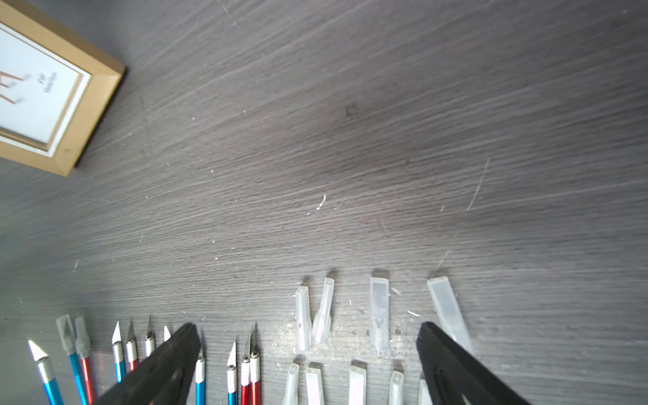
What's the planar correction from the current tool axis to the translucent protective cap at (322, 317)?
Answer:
The gripper should go 6 mm right and 55 mm down.
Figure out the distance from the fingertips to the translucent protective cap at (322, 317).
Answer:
Distance is 75 mm.
